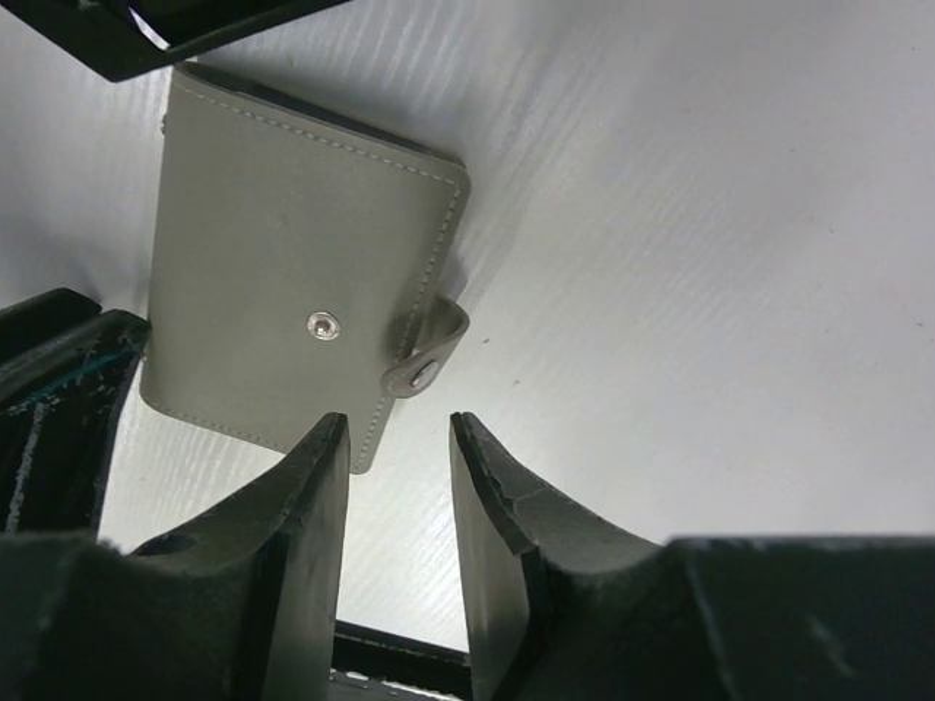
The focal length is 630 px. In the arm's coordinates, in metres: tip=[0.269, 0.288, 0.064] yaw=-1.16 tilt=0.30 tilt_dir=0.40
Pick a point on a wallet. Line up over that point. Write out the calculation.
Wallet: pixel (310, 205)
Going straight down, the gripper lands at: (398, 344)
Offset right in the image ≈ -0.022 m
Offset up in the image ≈ 0.040 m
Image right, in the arm's axes = (cos(yaw), sin(yaw)) = (cos(-1.16), sin(-1.16)) = (0.399, -0.917)
Image up, in the arm's axes = (-sin(yaw), cos(yaw)) = (0.917, 0.399)
Move = offset right × image right + offset up × image up = -0.022 × (0.399, -0.917) + 0.040 × (0.917, 0.399) = (0.028, 0.036) m
New position = tip + move = (0.269, 0.288) + (0.028, 0.036) = (0.297, 0.324) m
Length of the move = √(0.028² + 0.036²) = 0.046 m
Lined up to begin with (within 0.02 m)? 0.046 ≥ 0.02, so no
